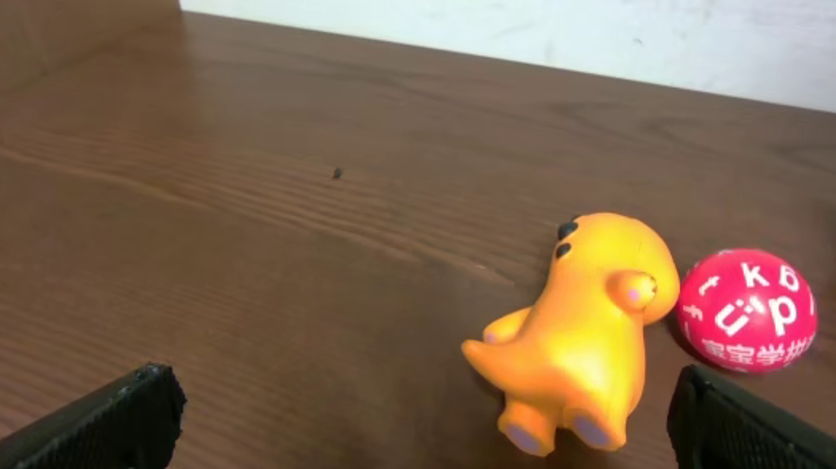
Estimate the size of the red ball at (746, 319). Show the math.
Actual size ≈ 6.0 cm
Opposite edges: (746, 250), (746, 371)
Size in pixels = 371 − 250 = 121 px
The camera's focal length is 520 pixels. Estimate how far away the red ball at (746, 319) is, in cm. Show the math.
Depth = focal length × actual size / size in pixels = 520 × 6.0 / 121 = 25.8 cm
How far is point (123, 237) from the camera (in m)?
0.344
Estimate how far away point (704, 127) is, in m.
0.492
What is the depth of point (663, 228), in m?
0.372
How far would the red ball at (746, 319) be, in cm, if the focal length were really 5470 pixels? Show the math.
Depth = focal length × actual size / size in pixels = 5470 × 6.0 / 121 = 271.2 cm
